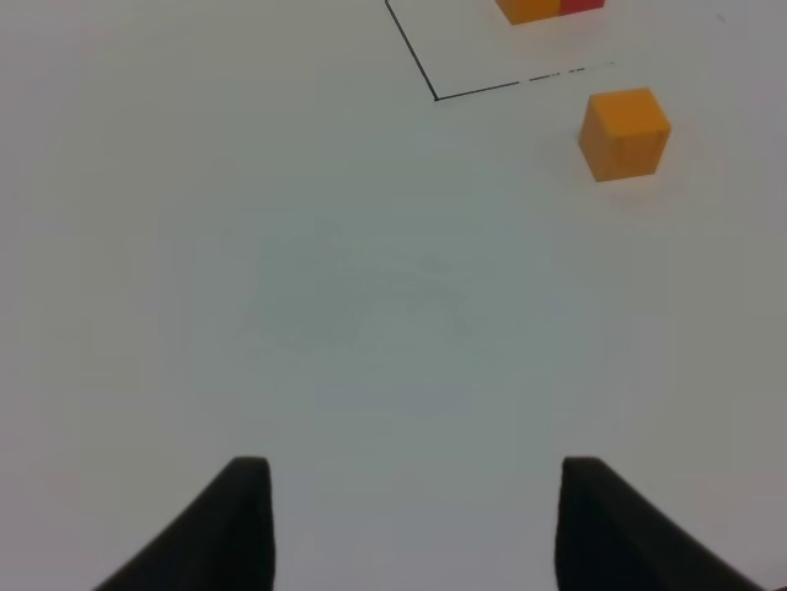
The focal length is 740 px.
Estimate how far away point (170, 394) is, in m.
0.370
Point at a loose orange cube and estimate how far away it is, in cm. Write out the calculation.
Location: (624, 131)
Endpoints: (580, 140), (670, 128)
Size in pixels = √((670 − 580)² + (140 − 128)²) = 91 px
Actual size ≈ 5.6 cm
Distance = focal length × actual size ÷ size in pixels = 740 × 5.6 ÷ 91 = 45.5 cm
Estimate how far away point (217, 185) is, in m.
0.462
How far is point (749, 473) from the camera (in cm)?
34.0
